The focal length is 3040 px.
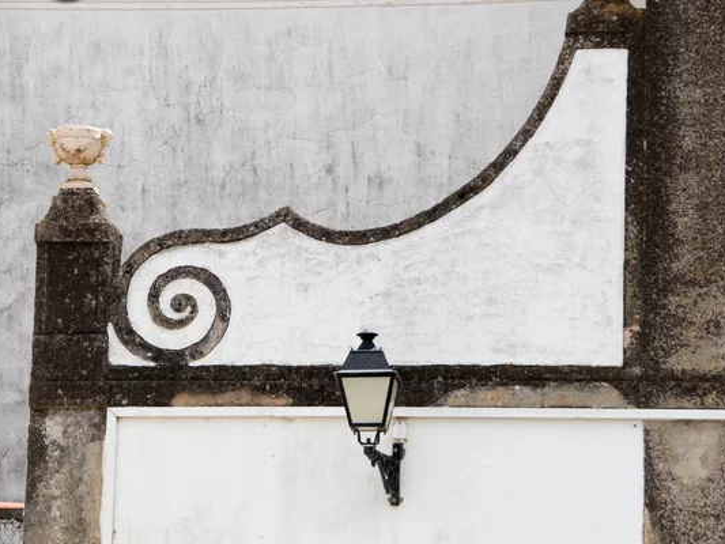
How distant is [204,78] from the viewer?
20746mm

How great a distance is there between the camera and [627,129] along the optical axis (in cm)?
1545

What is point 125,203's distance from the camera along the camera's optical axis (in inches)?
812

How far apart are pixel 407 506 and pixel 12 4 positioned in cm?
707

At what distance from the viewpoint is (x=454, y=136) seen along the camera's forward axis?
66.7 feet

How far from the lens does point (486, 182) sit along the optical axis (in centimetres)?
1552

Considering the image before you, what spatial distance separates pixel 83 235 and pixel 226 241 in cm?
74

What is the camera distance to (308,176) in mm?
20502

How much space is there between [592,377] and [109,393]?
246 cm

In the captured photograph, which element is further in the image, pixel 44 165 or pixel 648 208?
pixel 44 165

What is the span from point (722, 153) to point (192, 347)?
2.87m

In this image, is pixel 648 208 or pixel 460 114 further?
pixel 460 114

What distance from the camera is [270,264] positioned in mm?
15595

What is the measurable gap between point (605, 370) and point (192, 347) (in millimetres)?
2122

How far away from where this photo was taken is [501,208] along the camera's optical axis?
15469 mm

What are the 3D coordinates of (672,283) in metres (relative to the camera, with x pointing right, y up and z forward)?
(1.55, -0.06, 15.21)

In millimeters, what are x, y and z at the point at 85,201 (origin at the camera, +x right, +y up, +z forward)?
(-1438, 363, 15733)

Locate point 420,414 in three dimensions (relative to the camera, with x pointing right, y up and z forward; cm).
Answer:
(29, -71, 1521)

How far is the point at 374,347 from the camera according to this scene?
1461cm

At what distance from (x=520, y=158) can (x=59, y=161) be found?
2.40 m

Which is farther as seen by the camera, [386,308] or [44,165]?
[44,165]
